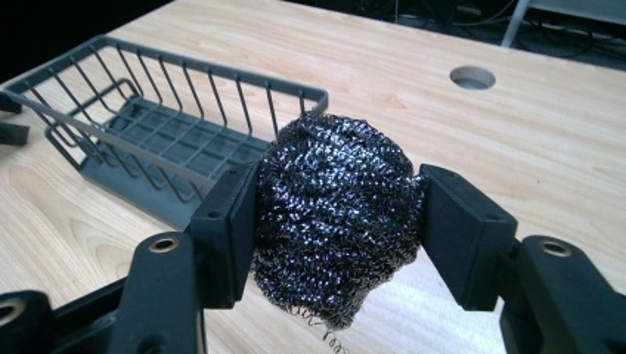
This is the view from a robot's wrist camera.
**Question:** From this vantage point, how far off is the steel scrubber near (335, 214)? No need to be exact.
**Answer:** 8cm or so.

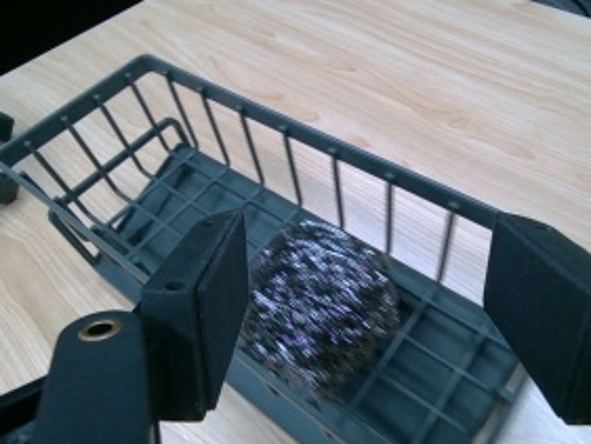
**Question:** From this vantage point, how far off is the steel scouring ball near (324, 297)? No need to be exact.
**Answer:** 15cm or so.

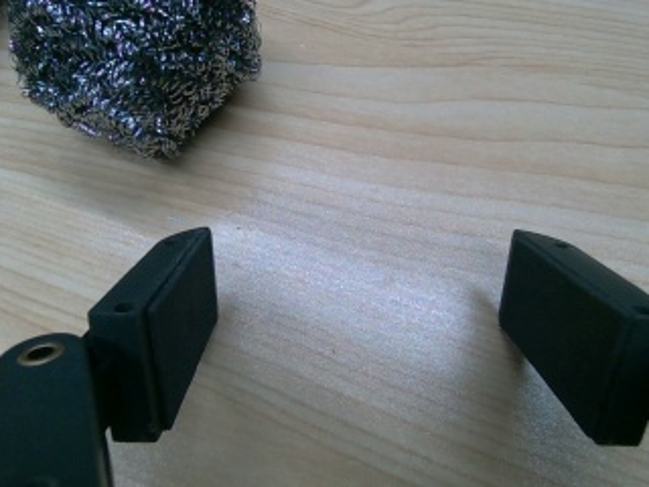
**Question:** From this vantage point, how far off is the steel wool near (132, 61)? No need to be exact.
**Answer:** 10cm or so.

